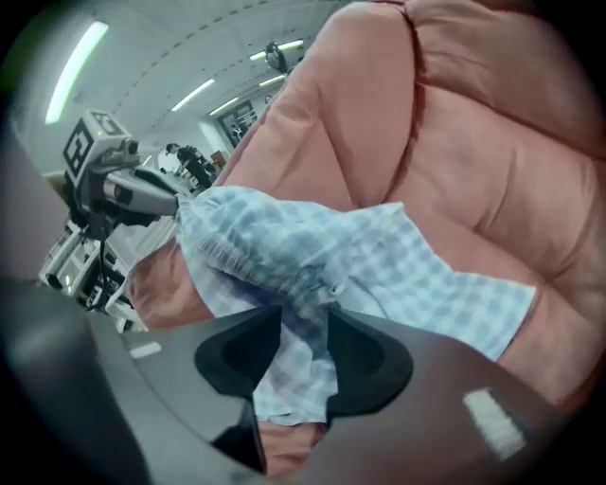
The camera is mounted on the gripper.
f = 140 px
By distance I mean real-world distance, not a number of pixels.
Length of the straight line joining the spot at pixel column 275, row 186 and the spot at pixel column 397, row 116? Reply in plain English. About 16.8 centimeters, straight-line.
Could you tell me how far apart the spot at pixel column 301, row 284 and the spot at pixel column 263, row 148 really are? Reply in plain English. About 15.7 centimeters.
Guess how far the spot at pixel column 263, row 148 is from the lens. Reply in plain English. I'd say 15.0 centimeters.
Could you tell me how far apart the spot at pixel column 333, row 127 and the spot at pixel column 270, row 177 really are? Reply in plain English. roughly 9.5 centimeters
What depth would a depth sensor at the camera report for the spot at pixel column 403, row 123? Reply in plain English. The spot at pixel column 403, row 123 sits about 12.5 centimeters away.
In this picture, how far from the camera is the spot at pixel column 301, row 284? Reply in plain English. The spot at pixel column 301, row 284 sits about 12.1 centimeters away.
